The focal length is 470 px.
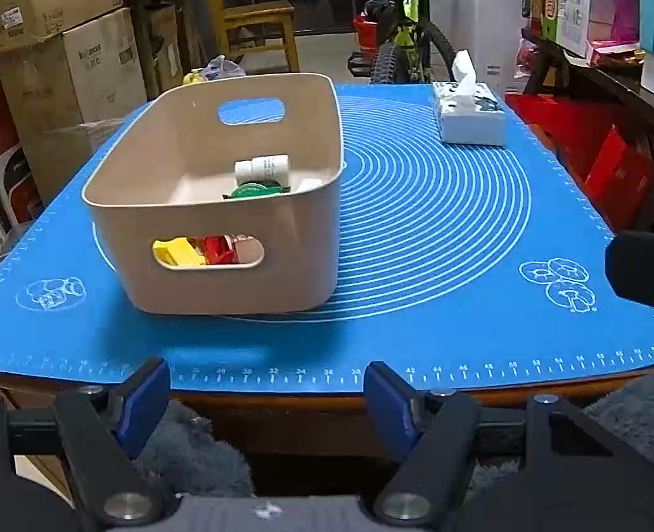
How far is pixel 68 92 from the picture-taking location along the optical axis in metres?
1.013

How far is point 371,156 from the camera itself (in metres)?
0.609

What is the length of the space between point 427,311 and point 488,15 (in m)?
1.516

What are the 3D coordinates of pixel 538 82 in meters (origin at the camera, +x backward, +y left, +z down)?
(-1.334, -0.694, -0.577)

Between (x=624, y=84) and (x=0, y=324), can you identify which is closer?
(x=0, y=324)

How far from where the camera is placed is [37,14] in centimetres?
81.2

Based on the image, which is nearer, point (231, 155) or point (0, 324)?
point (0, 324)

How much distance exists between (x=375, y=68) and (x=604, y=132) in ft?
2.297

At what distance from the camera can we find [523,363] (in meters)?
0.331

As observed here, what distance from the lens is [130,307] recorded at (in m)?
0.397

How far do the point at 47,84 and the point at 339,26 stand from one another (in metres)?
2.694

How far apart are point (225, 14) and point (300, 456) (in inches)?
87.14

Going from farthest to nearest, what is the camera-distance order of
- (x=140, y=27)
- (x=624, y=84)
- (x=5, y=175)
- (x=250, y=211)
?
(x=140, y=27), (x=5, y=175), (x=624, y=84), (x=250, y=211)

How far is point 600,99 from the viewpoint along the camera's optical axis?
3.834ft

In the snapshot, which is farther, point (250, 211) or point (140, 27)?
point (140, 27)

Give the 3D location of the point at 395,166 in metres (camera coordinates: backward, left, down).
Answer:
(-0.583, -0.088, -0.124)

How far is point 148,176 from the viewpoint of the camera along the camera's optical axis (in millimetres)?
464

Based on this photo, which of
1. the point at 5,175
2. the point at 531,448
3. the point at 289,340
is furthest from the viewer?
the point at 5,175

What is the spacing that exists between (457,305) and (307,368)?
0.136 meters

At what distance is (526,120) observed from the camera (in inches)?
47.96

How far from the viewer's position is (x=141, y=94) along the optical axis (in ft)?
4.475

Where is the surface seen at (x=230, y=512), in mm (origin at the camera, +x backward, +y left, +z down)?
(-57, 12, 34)

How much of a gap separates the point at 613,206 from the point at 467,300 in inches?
32.51
